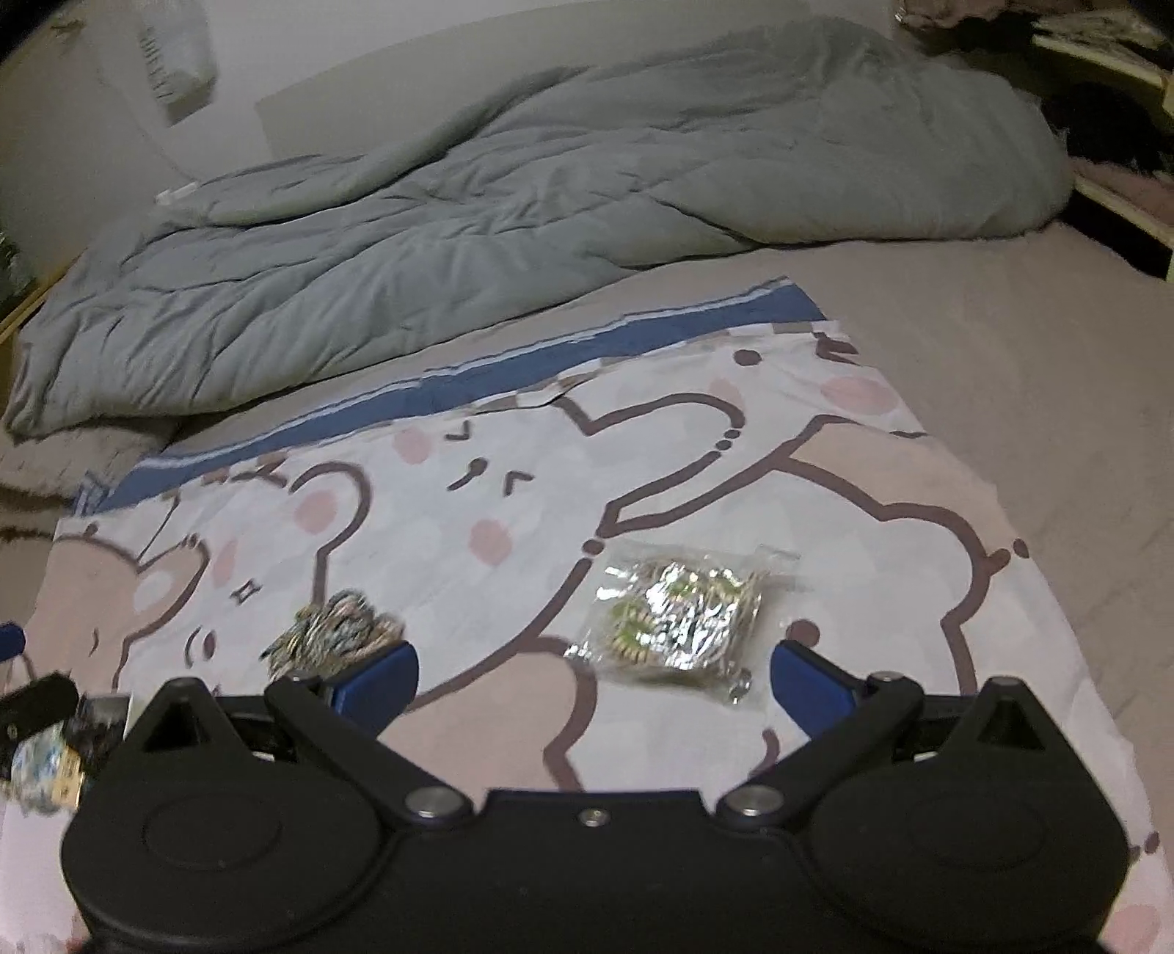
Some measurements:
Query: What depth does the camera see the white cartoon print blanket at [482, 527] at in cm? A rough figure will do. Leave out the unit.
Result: 39
